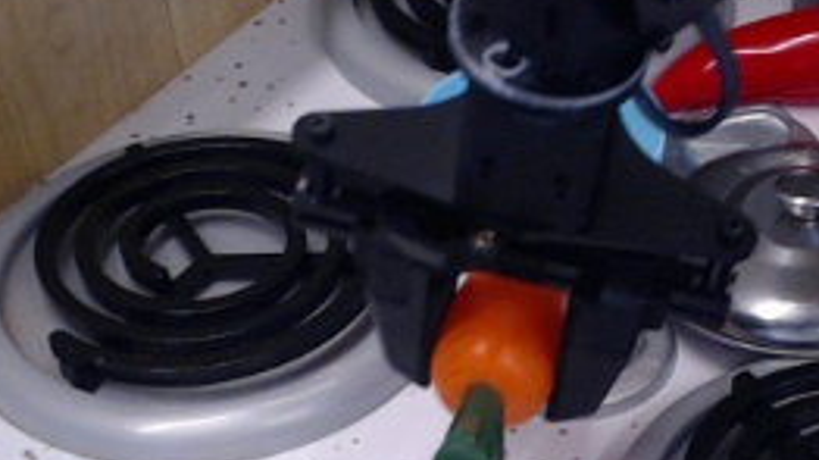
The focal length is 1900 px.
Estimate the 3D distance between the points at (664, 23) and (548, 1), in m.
0.022
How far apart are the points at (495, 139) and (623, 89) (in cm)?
3.2
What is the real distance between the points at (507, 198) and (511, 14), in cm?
4.8
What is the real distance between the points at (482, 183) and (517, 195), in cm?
0.8
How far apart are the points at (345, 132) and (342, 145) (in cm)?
0.4
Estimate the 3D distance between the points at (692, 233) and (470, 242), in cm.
5.1
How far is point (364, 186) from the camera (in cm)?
42.5
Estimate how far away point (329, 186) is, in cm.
42.1
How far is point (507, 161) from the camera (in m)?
0.391
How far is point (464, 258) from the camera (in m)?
0.428
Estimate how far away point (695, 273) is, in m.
0.428
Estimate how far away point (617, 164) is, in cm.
41.8
